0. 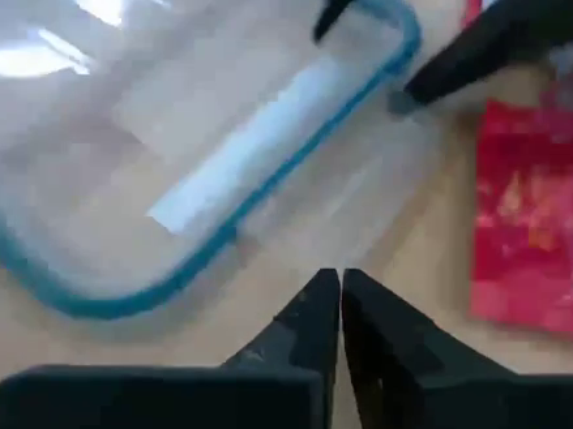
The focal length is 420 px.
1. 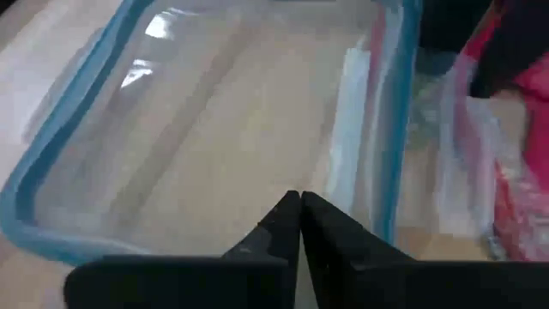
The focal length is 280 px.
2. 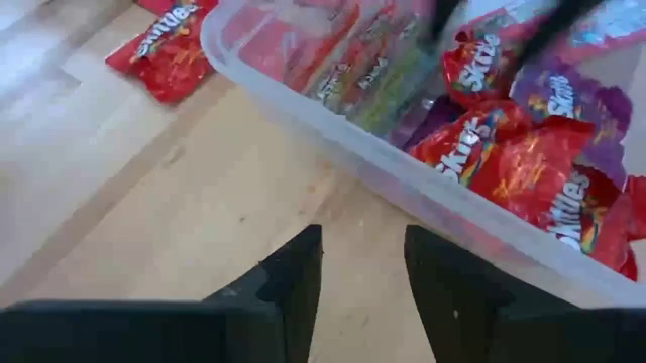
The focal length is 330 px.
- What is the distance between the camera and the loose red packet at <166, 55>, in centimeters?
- 21 centimeters from the camera.
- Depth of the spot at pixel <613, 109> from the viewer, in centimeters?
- The spot at pixel <613, 109> sits about 18 centimeters away.
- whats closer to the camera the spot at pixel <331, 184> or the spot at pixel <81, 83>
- The spot at pixel <331, 184> is the nearer one.
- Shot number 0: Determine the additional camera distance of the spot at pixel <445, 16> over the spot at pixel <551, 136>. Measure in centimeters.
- 4 centimeters.
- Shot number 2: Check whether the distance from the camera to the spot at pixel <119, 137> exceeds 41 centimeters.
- no
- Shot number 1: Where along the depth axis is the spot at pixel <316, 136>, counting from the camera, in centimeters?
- I'd estimate 13 centimeters.
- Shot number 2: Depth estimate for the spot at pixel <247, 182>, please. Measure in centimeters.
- The camera is 19 centimeters from the spot at pixel <247, 182>.
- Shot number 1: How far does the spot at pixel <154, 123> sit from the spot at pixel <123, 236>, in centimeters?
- Close to 6 centimeters.
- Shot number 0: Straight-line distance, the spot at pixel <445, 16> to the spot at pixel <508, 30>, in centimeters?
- Close to 5 centimeters.
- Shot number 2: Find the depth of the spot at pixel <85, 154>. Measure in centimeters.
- Approximately 19 centimeters.
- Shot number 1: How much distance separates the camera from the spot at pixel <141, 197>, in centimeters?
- I'd estimate 13 centimeters.
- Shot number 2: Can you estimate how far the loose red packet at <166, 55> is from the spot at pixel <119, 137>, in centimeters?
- It comes to 6 centimeters.
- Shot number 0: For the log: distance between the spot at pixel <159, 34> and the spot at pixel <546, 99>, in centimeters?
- It comes to 14 centimeters.
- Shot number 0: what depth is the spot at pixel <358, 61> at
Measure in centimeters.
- 16 centimeters.
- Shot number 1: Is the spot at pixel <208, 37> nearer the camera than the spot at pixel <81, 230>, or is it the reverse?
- The spot at pixel <81, 230> is in front.
